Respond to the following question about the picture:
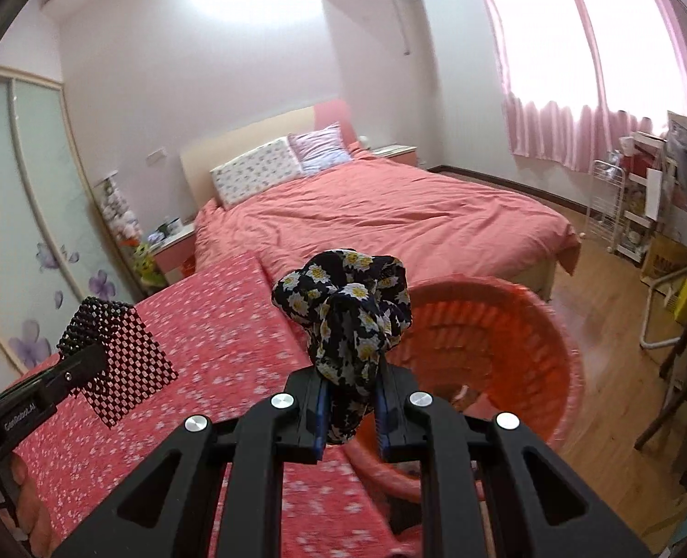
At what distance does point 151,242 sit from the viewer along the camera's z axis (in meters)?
1.791

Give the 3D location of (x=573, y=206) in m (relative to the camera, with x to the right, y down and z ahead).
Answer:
(1.840, -0.577, 1.670)

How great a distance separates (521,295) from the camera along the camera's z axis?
0.284 meters

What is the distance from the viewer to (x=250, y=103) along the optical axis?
1899 millimetres

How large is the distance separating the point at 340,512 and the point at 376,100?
9.412ft

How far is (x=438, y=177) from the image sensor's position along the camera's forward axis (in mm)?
1428

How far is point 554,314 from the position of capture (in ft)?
0.806

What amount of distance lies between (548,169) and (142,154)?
3.302 meters

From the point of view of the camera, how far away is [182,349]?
0.347 meters

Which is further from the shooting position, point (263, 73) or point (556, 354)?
point (263, 73)

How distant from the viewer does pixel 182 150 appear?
1.827 metres

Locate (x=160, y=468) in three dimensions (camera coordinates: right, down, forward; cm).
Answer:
(-4.4, 4.5, 4.5)

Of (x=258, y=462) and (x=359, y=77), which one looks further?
(x=359, y=77)

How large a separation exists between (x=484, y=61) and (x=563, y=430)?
2.785 metres

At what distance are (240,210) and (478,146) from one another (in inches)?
88.72

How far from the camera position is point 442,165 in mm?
2911

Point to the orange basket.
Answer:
(528, 345)

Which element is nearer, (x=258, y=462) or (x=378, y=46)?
(x=258, y=462)
